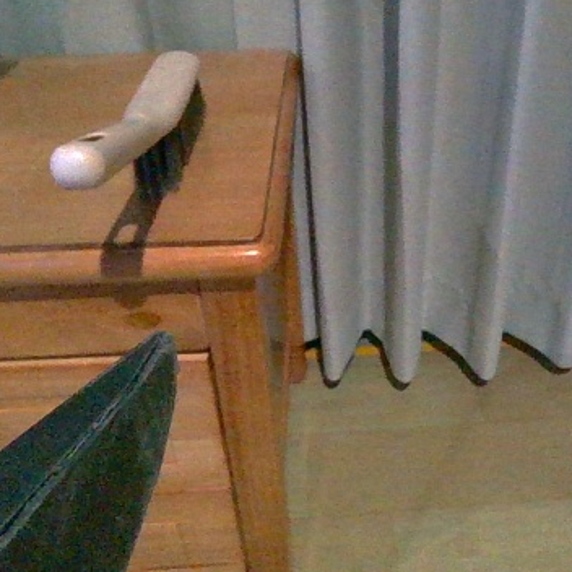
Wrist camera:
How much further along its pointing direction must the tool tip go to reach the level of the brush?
0.300 m.
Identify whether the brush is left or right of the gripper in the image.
Left.
